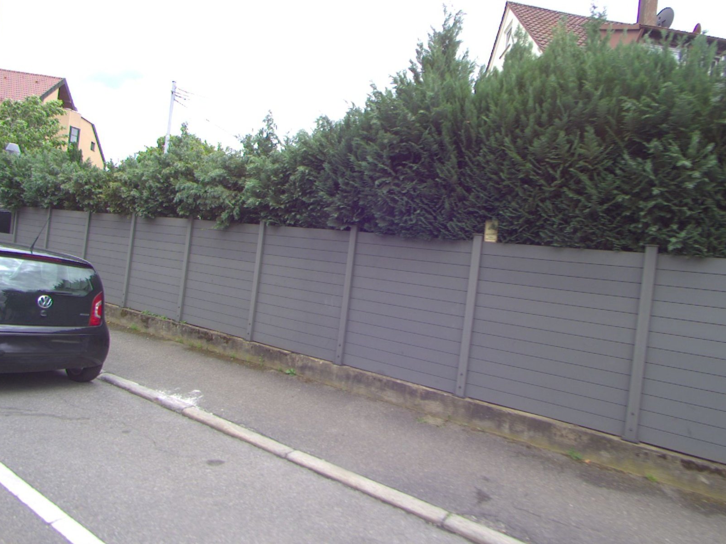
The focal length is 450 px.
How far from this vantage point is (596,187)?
4.41m

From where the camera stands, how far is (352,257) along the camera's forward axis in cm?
621

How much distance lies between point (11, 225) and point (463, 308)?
52.2 ft

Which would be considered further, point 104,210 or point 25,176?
point 25,176

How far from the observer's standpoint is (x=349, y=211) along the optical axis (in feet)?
20.3

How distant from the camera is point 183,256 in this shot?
8.28 m

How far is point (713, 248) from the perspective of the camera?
4.13 meters

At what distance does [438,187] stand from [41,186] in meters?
9.99

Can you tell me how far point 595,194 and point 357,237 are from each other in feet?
9.90

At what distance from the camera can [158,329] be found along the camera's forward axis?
8369 mm

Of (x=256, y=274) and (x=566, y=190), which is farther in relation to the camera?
(x=256, y=274)

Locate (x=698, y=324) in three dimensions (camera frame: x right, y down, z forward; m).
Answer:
(3.16, 0.47, 4.07)

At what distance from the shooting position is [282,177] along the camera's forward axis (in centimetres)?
702

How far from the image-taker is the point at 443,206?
540cm

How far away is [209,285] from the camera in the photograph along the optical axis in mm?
7896

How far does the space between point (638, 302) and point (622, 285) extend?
22cm

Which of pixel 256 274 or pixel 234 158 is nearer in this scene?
pixel 256 274

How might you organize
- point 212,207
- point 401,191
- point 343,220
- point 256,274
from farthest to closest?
point 212,207, point 256,274, point 343,220, point 401,191

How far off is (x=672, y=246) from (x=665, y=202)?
405 millimetres

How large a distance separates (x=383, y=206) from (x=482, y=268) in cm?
148

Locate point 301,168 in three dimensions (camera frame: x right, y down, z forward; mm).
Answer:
(-858, -1386, 6339)

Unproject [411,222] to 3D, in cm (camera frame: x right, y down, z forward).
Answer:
(61, -59, 558)

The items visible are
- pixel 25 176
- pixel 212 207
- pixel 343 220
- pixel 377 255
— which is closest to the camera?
pixel 377 255
